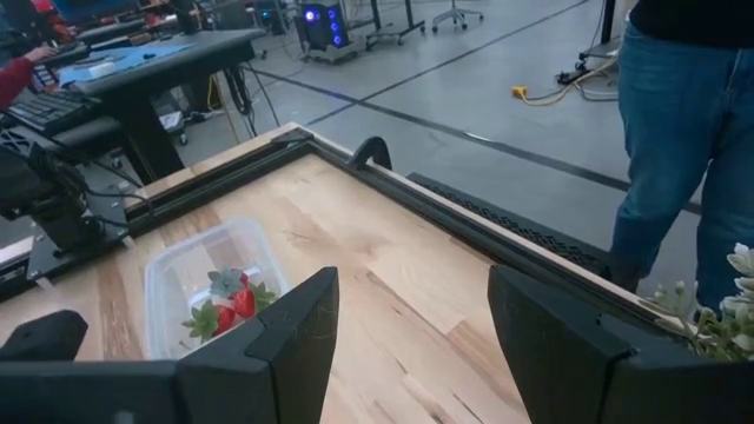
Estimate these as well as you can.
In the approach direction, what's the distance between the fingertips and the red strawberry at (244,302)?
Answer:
To be level with the red strawberry at (244,302), the gripper must still advance 211 mm.
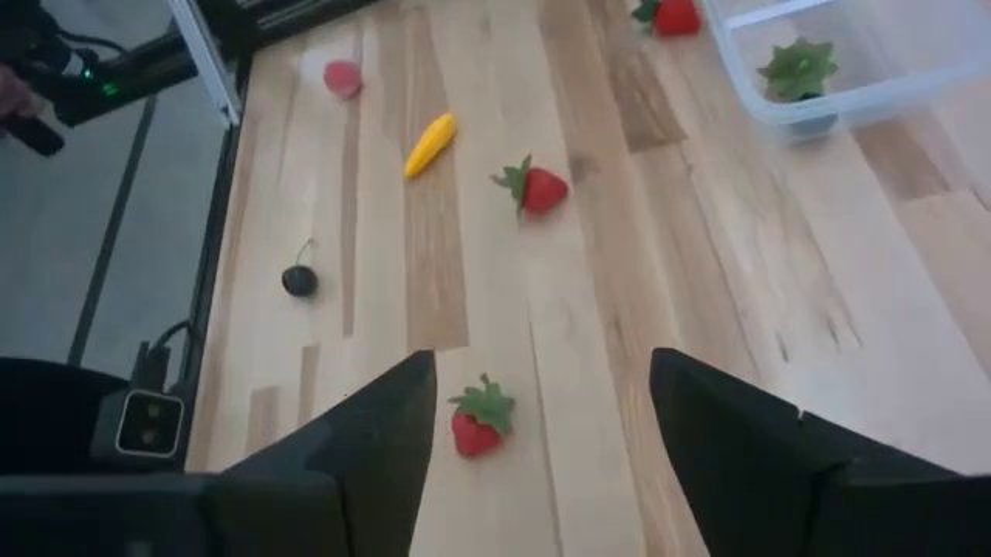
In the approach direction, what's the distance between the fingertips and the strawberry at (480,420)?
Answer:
To be level with the strawberry at (480,420), the gripper must still advance 148 mm.
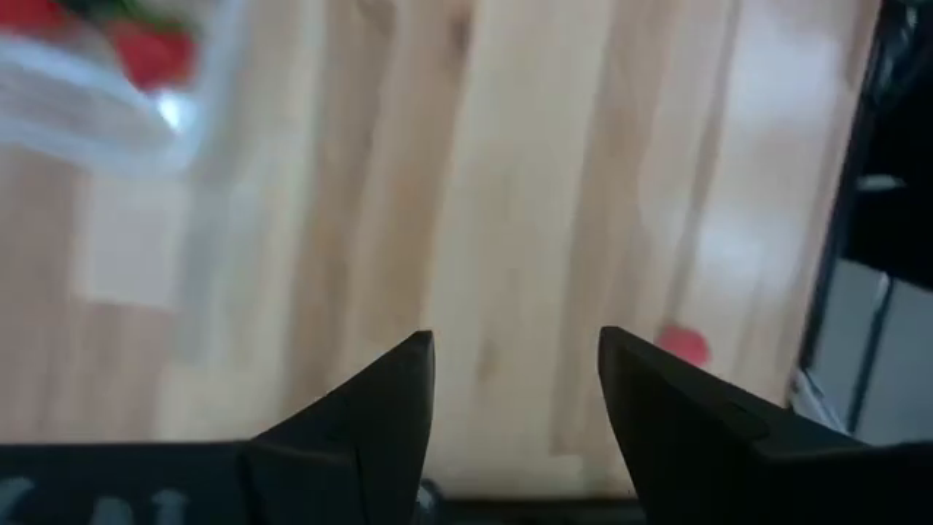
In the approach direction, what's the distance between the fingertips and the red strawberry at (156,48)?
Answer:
To be level with the red strawberry at (156,48), the gripper must still advance 142 mm.
